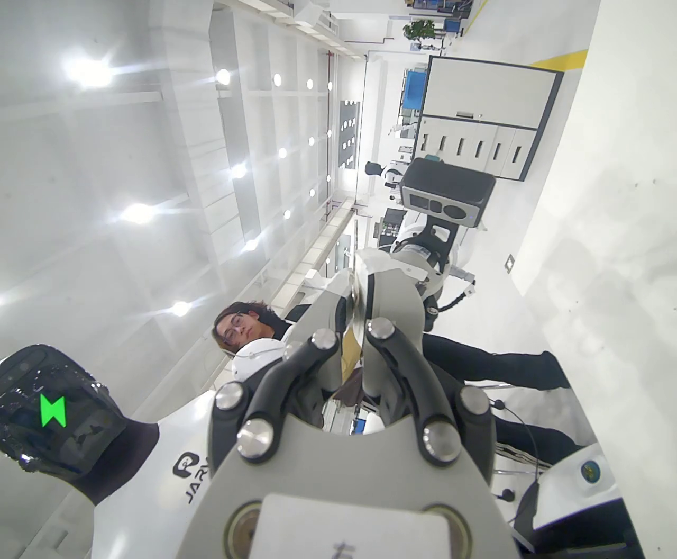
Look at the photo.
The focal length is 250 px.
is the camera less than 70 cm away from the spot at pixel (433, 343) no
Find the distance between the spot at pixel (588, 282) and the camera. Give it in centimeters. 31.3 cm
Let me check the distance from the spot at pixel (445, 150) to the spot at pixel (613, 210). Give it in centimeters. 172.5 cm
